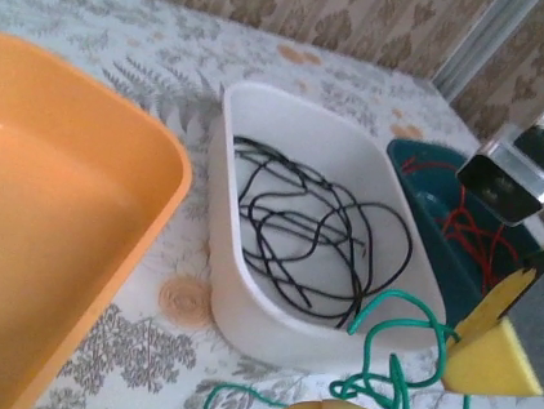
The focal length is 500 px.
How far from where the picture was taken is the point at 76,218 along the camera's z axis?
1.077 feet

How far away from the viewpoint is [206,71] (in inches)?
21.17

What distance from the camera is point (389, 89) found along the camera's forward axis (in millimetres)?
767

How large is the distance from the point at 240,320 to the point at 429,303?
5.61 inches

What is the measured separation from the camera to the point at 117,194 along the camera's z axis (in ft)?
1.153

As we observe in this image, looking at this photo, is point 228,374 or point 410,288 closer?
point 228,374

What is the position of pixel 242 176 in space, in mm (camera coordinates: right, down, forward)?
(-24, -24, 439)

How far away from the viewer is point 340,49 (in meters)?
0.779

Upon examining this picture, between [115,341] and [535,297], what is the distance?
0.220m

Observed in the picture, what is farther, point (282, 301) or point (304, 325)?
point (282, 301)

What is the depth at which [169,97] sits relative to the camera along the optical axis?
474 mm

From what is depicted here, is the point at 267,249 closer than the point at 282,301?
No

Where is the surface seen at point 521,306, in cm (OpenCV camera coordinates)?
(10.1, 4.1, 19.3)

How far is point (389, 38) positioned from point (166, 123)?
486 mm

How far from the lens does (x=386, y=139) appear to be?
0.641m

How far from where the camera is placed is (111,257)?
0.317 metres

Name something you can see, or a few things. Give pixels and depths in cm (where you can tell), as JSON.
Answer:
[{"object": "white oblong tub", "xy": [298, 334], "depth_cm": 27.4}, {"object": "thin black cable", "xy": [310, 236]}]

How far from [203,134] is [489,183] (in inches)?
10.96
